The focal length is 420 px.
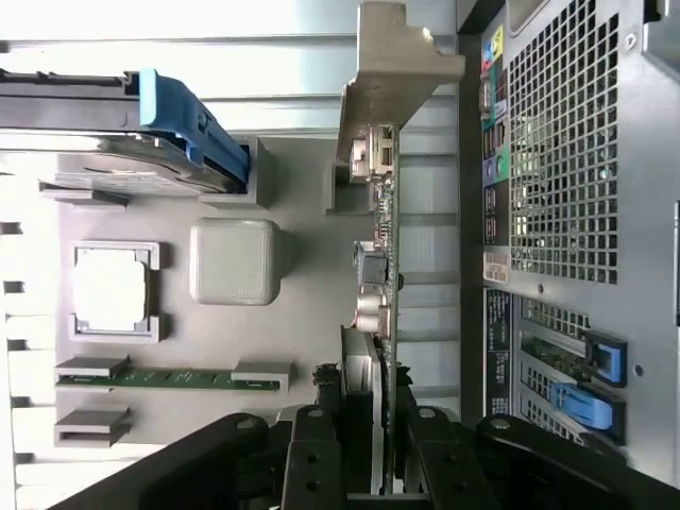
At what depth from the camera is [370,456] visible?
11.8 cm

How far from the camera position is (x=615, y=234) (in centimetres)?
14.2

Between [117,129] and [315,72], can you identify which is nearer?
[117,129]

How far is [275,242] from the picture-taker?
0.465ft

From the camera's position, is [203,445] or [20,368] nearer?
[203,445]

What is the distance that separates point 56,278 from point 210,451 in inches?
9.84

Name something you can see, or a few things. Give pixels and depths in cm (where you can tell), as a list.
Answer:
- narrow green memory stick [175,377]: 26.4 cm
- gpu [381,250]

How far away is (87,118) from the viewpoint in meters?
0.126

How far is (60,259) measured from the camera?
27.6 cm

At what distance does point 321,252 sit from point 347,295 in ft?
0.112

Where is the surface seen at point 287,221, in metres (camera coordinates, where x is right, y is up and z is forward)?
(-0.034, 0.026, 0.277)

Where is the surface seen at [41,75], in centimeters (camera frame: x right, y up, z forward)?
(-9.0, 5.6, 12.5)

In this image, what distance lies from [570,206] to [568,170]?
1.5 cm

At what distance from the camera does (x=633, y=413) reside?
0.445ft

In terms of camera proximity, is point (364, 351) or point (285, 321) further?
point (285, 321)

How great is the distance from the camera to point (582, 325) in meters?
0.166

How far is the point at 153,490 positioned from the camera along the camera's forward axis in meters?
0.076

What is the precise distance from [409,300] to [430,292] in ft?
0.050
